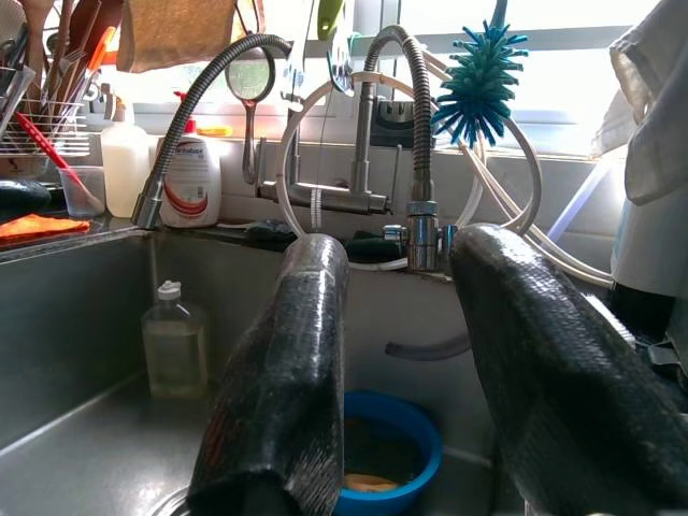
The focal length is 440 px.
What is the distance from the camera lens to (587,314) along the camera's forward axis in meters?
0.060

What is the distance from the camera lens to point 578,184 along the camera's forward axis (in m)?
0.441

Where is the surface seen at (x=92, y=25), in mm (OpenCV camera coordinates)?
(-380, -348, 648)

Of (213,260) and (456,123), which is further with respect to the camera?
(213,260)

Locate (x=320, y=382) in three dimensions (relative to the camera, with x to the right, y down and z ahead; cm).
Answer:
(-0.3, 1.7, 5.6)

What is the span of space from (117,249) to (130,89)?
26.9 centimetres

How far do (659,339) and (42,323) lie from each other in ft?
2.052

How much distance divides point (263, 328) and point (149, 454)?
537 mm

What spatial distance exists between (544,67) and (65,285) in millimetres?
638

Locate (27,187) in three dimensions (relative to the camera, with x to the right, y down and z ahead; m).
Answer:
(-0.520, -0.108, 0.701)

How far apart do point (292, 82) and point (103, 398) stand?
0.498 meters

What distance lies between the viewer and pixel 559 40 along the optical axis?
0.441 metres

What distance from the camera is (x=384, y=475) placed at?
1.485 ft

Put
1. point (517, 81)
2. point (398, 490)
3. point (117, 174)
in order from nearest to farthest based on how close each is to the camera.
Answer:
point (517, 81) → point (398, 490) → point (117, 174)

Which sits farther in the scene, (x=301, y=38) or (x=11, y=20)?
(x=11, y=20)

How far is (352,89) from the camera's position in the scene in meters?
0.516

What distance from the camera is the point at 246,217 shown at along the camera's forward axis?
2.085ft

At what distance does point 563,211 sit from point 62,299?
0.590 meters

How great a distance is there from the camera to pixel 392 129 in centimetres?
52.9

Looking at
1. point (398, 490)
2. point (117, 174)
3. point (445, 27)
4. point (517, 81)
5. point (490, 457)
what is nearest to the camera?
point (517, 81)

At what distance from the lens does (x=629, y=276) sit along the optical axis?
1.120 ft

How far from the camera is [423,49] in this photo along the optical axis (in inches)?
14.28

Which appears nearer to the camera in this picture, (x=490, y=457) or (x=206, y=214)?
(x=490, y=457)
